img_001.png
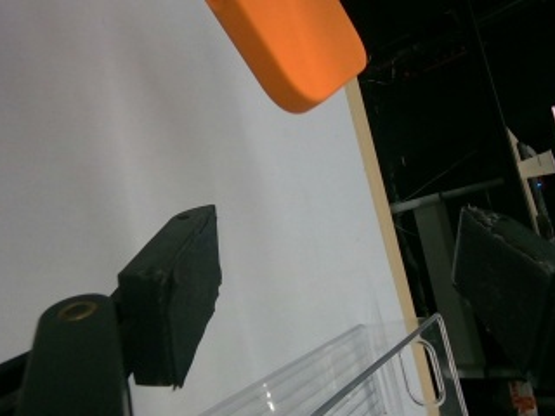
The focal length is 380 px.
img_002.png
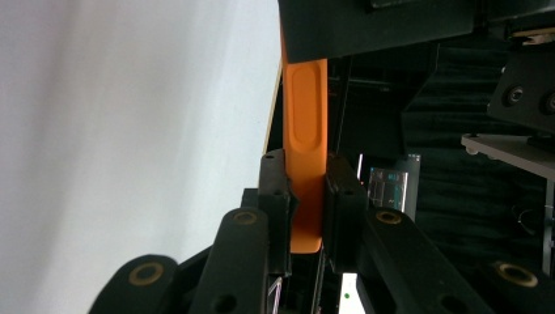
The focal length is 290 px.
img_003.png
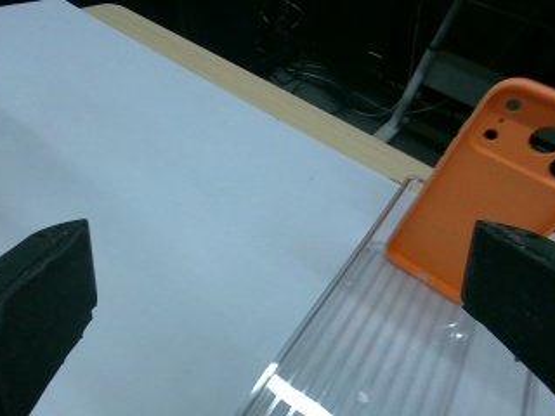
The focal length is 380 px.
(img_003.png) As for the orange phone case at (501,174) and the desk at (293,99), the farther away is the desk.
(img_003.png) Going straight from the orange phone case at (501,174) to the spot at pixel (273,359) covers 18 centimeters.
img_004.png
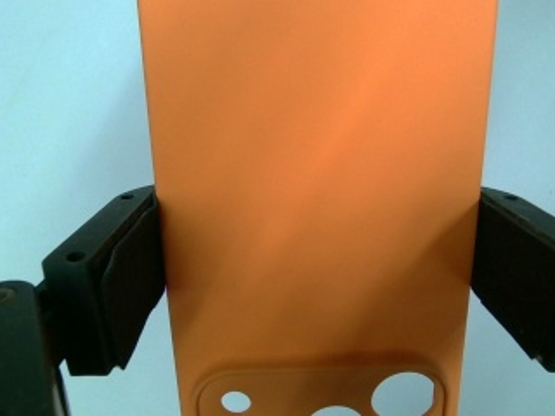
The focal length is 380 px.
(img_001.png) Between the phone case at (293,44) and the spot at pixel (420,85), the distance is 196 centimeters.
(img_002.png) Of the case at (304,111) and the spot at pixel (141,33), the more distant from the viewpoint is the spot at pixel (141,33).
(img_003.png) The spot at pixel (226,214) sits 31 centimeters from the camera.
